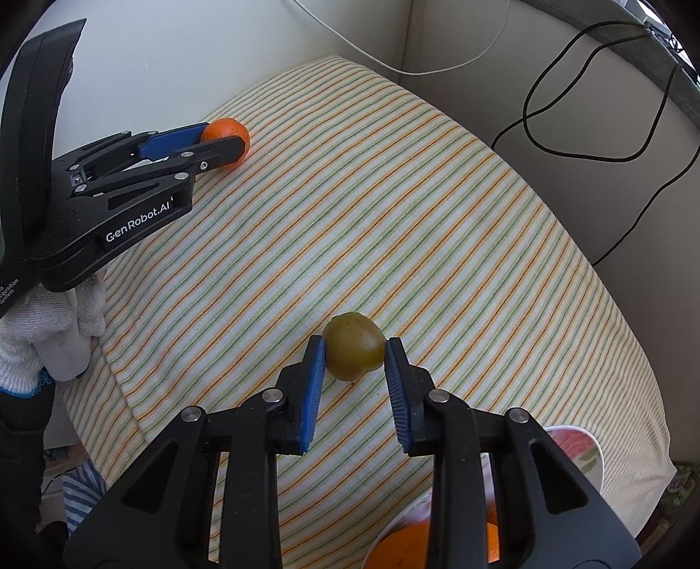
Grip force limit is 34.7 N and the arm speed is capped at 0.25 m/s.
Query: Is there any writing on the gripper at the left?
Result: Yes, there is.
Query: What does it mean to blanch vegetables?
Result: Boil them briefly, then cool them in ice water.
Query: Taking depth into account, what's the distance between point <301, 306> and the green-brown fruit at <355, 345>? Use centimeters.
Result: 4.2
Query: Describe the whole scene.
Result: Two black grippers with blue pads are working over a table covered by a cloth with thin colored lines. One is at a round greenish-brown fruit near the middle, and the other holds a small orange fruit at the upper left. A bowl with orange contents sits at the bottom, and cables hang by the pale wall behind.
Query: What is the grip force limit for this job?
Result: 34.7 N
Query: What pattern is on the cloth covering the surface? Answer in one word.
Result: Striped
